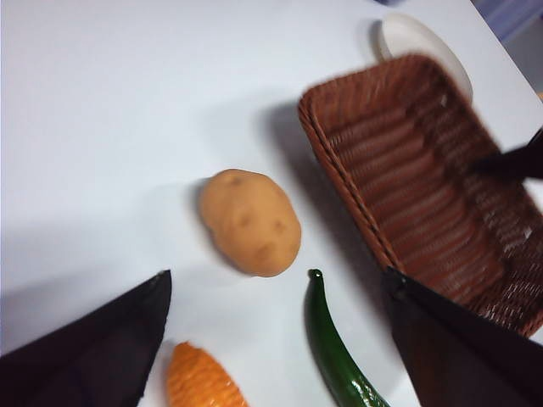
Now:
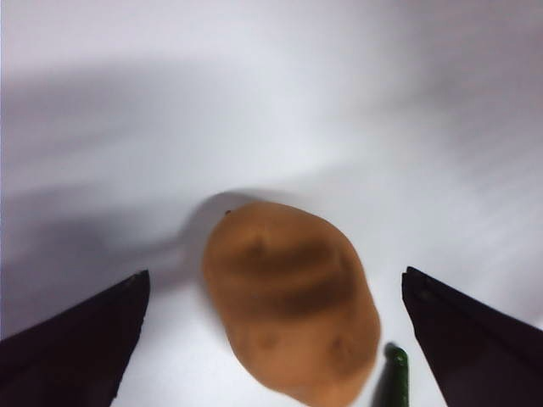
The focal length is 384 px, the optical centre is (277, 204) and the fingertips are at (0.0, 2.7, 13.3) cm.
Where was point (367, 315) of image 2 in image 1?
[292, 216]
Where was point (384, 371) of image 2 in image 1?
[309, 288]
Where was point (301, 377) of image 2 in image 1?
[261, 240]
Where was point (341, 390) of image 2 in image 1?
[282, 251]
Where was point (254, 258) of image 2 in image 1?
[234, 185]
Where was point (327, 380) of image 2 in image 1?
[275, 244]
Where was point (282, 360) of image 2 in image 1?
[252, 230]
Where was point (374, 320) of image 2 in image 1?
[296, 222]
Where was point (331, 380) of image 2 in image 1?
[277, 244]
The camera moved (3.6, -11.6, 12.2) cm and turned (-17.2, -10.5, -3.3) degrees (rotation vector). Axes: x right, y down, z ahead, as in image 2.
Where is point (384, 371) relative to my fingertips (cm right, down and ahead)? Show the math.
Same point in image 1: (309, 288)
Lens distortion: small
With the camera's turn undone = (309, 288) rotated by (17.2, 10.5, 3.3) degrees = (379, 176)
Parallax in y = 176 - 371 = -195 px
Pixels from centre = 176 - 204 = -28 px
Depth = (focal length · move down - pixels from centre · move ahead) / parallax = (384 · (-11.6) - (-28) · 12.2) / (-195) = (-4454.4 - (-341.6)) / (-195) = -4112.8 / (-195) = 21.1 cm
Right of the camera = (x - centre x) · depth / focal length = (384 - 277) · 21.1 / 384 = 5.9 cm
Down from the camera = (y - centre y) · depth / focal length = (371 - 204) · 21.1 / 384 = 9.2 cm
From the fingertips = (right, down, depth) - fingertips = (5.9, 9.2, 21.1) - (0.0, 2.7, 13.3) = (5.9, 6.5, 7.8) cm
Between the fingers? no
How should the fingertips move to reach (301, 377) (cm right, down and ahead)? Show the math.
Same point in image 1: (261, 240)
Lens distortion: small
With the camera's turn undone = (261, 240) rotated by (17.2, 10.5, 3.3) degrees = (334, 124)
Parallax in y = 124 - 377 = -253 px
Pixels from centre = 124 - 204 = -80 px
Depth = (focal length · move down - pixels from centre · move ahead) / parallax = (384 · (-11.6) - (-80) · 12.2) / (-253) = (-4454.4 - (-976)) / (-253) = -3478.4 / (-253) = 13.7 cm
Right of the camera = (x - centre x) · depth / focal length = (301 - 277) · 13.7 / 384 = 0.9 cm
Down from the camera = (y - centre y) · depth / focal length = (377 - 204) · 13.7 / 384 = 6.2 cm
From the fingertips = (right, down, depth) - fingertips = (0.9, 6.2, 13.7) - (0.0, 2.7, 13.3) = (0.9, 3.5, 0.4) cm
Between the fingers? no
